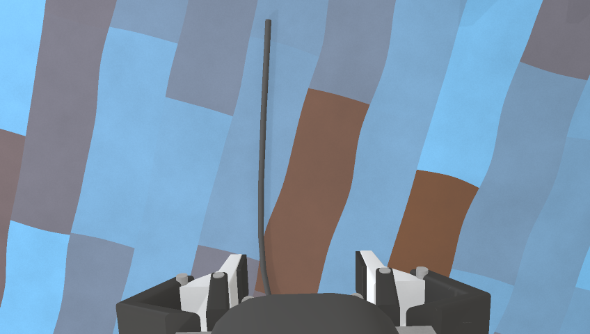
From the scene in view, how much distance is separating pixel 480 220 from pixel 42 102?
0.323m

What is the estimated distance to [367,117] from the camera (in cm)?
24.2

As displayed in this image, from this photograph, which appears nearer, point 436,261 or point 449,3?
point 449,3

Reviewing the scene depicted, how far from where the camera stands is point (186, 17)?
0.235 m

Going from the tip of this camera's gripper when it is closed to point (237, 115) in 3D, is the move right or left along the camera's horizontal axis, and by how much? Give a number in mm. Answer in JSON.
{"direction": "left", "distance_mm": 43}

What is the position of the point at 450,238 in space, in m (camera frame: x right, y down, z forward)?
(0.113, 0.052, 0.253)

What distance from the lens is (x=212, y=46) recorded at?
23.7 cm

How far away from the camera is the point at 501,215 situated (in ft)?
0.820

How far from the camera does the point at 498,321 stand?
10.25 inches

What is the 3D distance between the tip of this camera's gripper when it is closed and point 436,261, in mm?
133

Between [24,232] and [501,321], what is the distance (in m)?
0.361

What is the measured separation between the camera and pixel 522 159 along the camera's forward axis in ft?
0.803

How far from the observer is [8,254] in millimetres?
258

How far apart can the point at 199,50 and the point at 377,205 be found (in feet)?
0.543

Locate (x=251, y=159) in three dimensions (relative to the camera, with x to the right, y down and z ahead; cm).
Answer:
(-3.1, -0.5, 24.7)

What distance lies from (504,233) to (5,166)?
36.4 centimetres

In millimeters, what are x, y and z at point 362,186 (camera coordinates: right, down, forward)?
(49, 14, 248)

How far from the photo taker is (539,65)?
23.7 centimetres

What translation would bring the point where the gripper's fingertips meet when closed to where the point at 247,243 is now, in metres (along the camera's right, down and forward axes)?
(-0.038, 0.004, 0.084)

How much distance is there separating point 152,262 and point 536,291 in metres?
0.286

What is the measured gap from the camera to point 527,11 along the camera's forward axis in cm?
23.2

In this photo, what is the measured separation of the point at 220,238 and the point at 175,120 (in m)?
0.091
